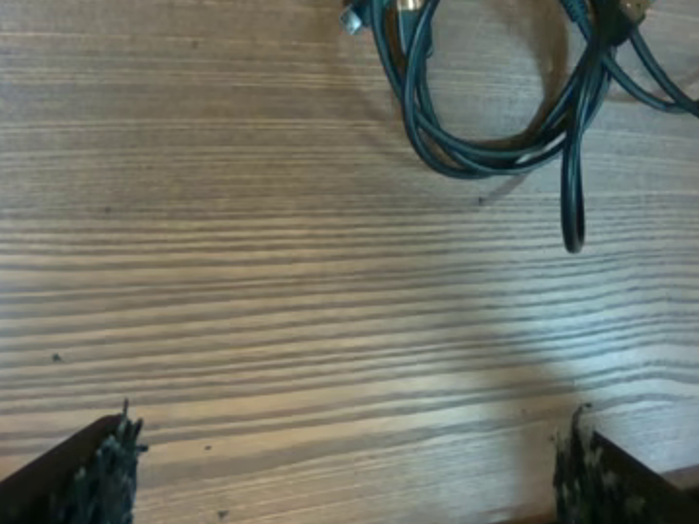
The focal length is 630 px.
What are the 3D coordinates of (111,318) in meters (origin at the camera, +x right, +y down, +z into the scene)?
(-0.109, 0.026, 0.292)

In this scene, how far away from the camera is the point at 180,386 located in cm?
31.5

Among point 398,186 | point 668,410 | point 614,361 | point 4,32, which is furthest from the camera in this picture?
point 668,410

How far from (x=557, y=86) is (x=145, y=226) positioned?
214mm

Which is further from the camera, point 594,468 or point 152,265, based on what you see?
point 152,265

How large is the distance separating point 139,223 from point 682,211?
0.31m

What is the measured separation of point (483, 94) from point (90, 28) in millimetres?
180

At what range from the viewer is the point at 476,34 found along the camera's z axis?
0.30m

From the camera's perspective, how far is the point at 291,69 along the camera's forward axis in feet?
0.91

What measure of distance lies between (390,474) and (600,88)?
0.24 meters

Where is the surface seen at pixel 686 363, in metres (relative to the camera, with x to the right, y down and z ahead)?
(0.224, 0.067, 0.419)

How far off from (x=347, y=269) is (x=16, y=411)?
16.8cm

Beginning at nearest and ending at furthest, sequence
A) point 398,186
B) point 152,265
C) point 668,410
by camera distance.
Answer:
point 152,265
point 398,186
point 668,410

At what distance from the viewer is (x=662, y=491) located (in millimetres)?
73

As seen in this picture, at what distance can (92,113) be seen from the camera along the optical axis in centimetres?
25.9

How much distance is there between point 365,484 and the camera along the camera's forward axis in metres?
0.37

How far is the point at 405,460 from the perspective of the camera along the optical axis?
37.5 cm

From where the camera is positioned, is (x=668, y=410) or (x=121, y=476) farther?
(x=668, y=410)

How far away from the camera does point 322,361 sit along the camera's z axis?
33.4cm

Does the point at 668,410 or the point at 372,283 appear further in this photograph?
the point at 668,410

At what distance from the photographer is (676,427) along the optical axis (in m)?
0.44

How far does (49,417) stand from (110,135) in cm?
13.8

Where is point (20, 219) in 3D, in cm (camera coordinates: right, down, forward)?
(-13.8, -1.8, 26.5)
